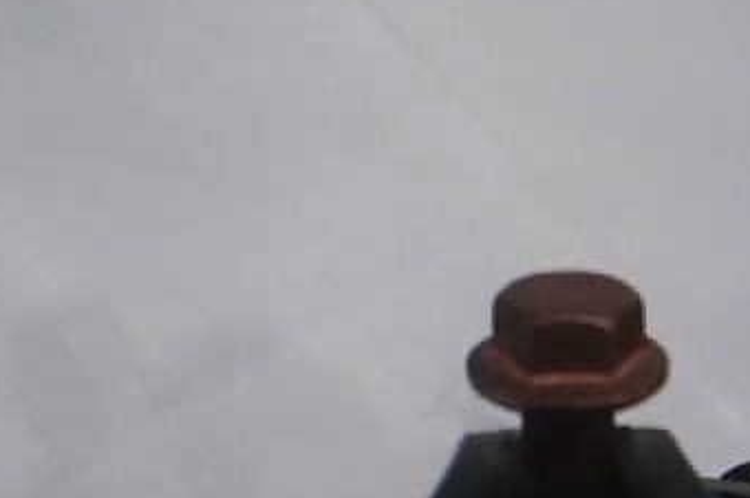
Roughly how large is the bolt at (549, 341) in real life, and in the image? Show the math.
True span ≈ 1.8 cm
Edge pixels: (484, 341), (654, 341)
Span in pixels = 654 - 484 = 170 px
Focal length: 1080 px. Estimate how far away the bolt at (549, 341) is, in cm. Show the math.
Distance = focal length × true span / span in pixels = 1080 × 1.8 / 170 = 11.4 cm
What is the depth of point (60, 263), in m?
0.43
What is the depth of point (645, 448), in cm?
10.9
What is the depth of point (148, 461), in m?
0.40
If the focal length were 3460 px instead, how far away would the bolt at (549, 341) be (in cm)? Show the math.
Distance = focal length × true span / span in pixels = 3460 × 1.8 / 170 = 36.6 cm
